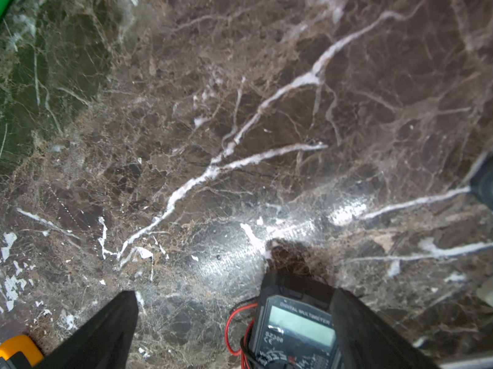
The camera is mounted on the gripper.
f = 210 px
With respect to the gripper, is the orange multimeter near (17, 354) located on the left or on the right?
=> left
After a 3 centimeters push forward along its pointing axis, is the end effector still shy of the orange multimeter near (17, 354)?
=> Yes.
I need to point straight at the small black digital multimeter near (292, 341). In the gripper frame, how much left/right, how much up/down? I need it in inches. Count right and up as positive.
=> (1.7, -3.1)
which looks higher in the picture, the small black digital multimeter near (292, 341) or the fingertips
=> The fingertips.
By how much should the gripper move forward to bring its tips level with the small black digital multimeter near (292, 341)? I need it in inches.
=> 1.1
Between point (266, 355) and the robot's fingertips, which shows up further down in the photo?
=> Point (266, 355).
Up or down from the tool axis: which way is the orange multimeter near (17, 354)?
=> down
